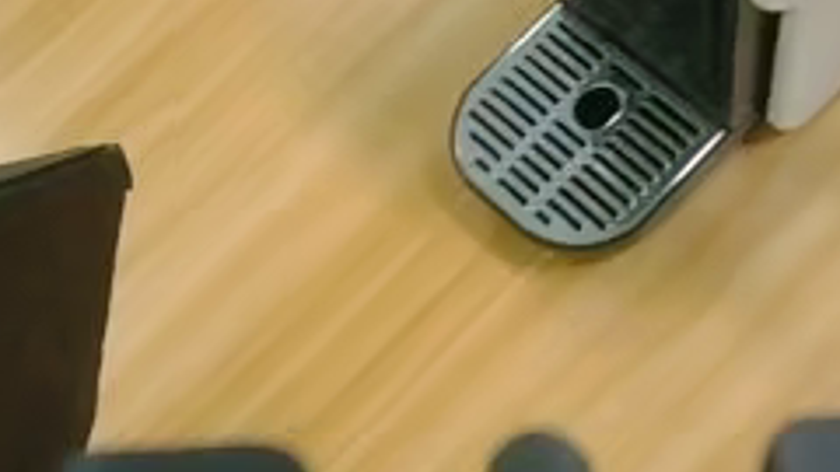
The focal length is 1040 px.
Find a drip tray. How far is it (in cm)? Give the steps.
Location: (575, 145)
Opposite edges: (491, 69), (660, 210)
Apparent size = sqrt((660 - 491)^2 + (210 - 69)^2) = 220 px
Physical size: about 8.3 cm
Depth = focal length * physical size / apparent size = 1040 * 8.3 / 220 = 39.2 cm
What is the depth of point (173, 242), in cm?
40.7
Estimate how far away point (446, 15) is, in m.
0.426
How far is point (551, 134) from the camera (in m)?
0.372
